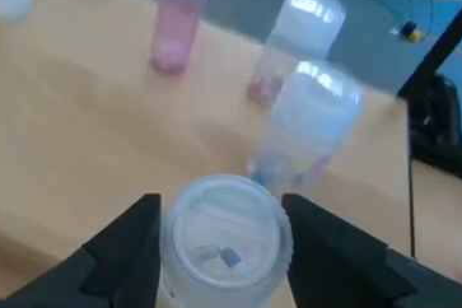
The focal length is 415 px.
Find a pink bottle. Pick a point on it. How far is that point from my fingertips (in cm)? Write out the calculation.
Where the fingertips would meet: pixel (230, 207), depth ≈ 10.9 cm
Pink bottle: pixel (178, 10), depth ≈ 22.8 cm
Forward = object depth − fingertip depth = 22.8 − 10.9 = 11.9 cm
Right of the fingertips ≈ -1.7 cm
Down from the fingertips ≈ -8.8 cm
Straight-line distance = √(forward² + right² + down²) = √(11.9² + (-1.7)² + (-8.8)²) = 14.9 cm
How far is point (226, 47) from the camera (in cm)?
27.7
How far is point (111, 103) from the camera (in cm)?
22.2
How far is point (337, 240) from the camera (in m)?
0.077
